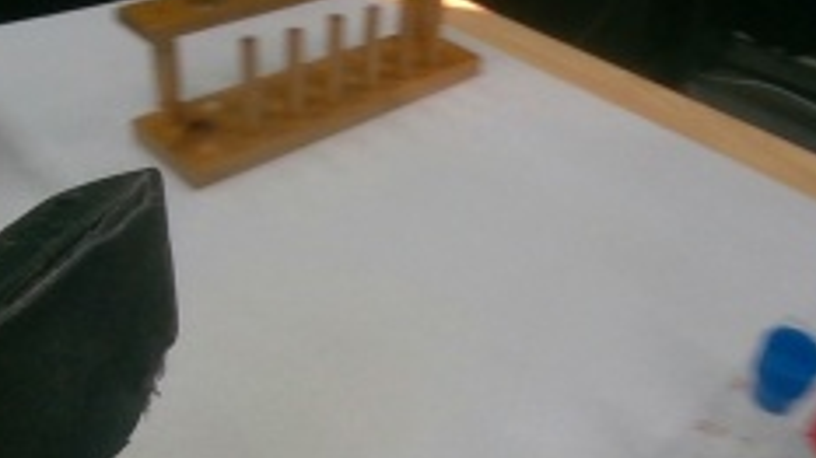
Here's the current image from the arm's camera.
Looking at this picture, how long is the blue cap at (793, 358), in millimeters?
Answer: 21 mm
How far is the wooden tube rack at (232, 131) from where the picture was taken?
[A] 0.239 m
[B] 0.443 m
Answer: [B]
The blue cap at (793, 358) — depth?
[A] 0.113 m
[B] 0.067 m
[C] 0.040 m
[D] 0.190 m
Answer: [D]
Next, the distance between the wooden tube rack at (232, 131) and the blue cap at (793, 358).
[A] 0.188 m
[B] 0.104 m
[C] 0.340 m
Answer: [C]
